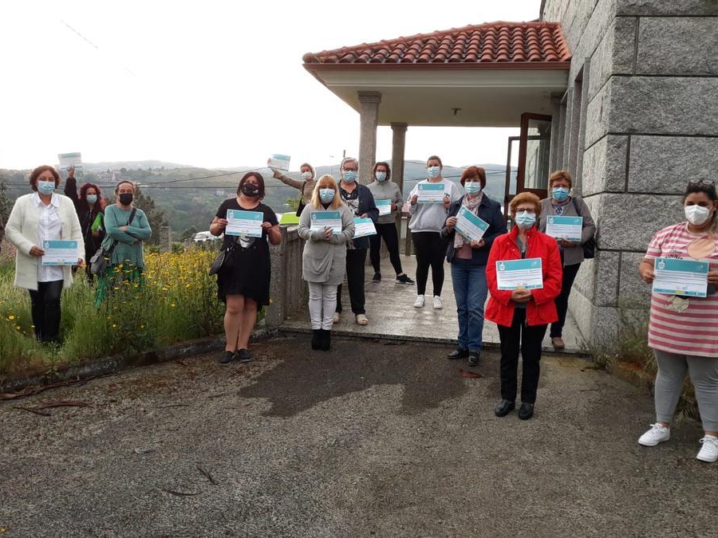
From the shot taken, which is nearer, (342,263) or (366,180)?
(342,263)

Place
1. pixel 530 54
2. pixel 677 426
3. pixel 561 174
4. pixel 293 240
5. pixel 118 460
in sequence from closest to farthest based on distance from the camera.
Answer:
pixel 118 460 → pixel 677 426 → pixel 561 174 → pixel 293 240 → pixel 530 54

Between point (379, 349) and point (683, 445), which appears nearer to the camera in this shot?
point (683, 445)

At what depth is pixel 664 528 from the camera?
11.5 ft

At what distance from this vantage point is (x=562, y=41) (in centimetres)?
1204

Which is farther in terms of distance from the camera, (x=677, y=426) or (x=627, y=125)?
(x=627, y=125)

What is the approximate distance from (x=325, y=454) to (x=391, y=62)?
8639 millimetres

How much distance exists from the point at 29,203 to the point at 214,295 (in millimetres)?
2100

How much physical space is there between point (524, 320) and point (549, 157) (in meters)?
8.17

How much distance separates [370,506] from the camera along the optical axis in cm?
366

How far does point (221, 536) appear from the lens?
3312mm

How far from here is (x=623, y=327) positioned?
6.73 m

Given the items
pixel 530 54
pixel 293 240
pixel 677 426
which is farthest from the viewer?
pixel 530 54

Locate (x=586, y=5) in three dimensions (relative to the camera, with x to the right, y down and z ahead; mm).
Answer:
(2997, -3467, 8953)

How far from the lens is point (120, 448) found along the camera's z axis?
4.39 m

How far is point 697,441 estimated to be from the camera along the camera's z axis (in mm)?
4716

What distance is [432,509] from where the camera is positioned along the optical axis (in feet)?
12.0

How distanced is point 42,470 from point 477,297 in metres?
4.06

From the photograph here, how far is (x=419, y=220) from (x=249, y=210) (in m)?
2.50

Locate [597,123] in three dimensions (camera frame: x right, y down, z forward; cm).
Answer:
(252, -153, 717)

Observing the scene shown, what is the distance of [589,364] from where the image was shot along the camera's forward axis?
6672 mm

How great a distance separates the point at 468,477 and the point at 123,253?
16.6ft

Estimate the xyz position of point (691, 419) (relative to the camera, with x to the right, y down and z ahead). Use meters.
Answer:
(2.50, 1.14, 5.14)
